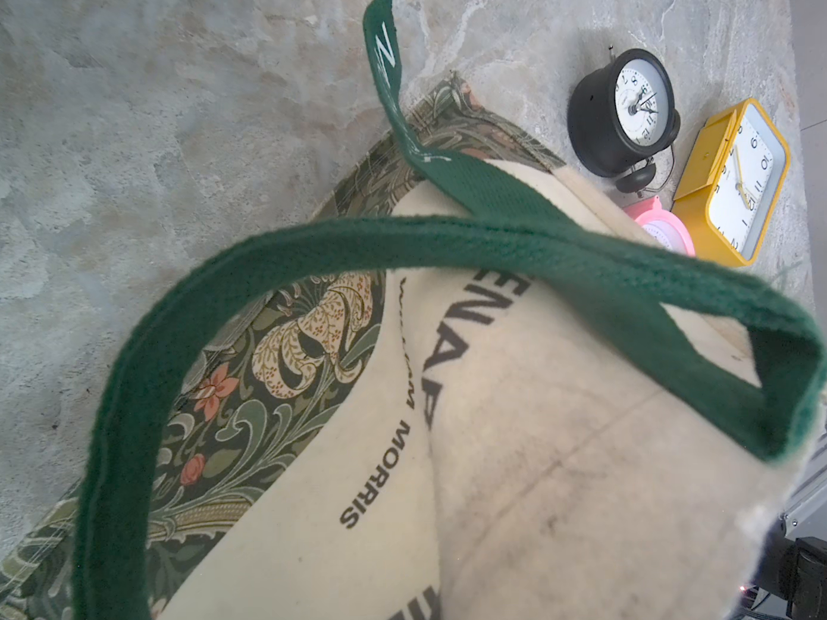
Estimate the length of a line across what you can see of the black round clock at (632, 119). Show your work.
Real span ≈ 10.0 cm
Edge pixels: (578, 85), (671, 144)
Apparent span = √((671 − 578)² + (144 − 85)²) = 110 px
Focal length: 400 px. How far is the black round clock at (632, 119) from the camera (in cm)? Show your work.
Distance = focal length × real span ÷ apparent span = 400 × 10.0 ÷ 110 = 36.4 cm
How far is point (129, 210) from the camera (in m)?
0.238
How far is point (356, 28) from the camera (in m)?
0.287
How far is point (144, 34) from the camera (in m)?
0.236
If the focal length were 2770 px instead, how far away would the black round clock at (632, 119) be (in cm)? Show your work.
Distance = focal length × real span ÷ apparent span = 2770 × 10.0 ÷ 110 = 251.8 cm
